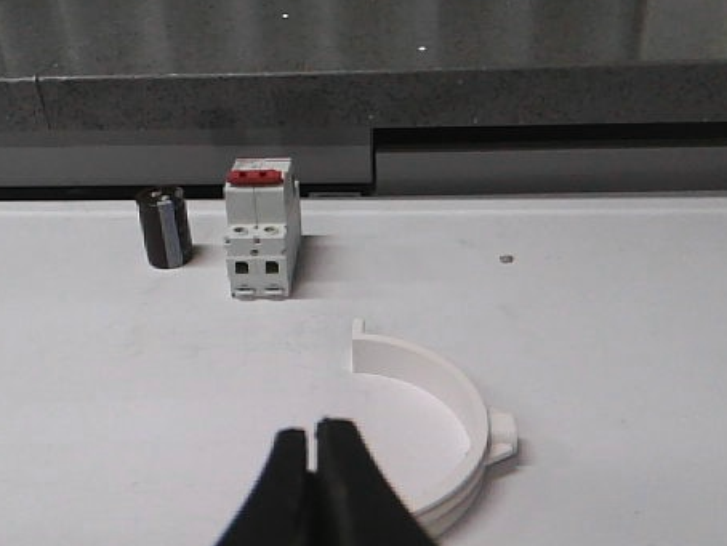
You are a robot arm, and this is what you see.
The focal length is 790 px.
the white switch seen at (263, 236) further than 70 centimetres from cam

no

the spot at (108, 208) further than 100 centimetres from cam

no

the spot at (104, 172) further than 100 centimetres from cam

no

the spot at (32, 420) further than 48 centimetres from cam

no

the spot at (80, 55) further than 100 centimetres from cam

no

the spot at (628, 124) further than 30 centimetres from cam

yes

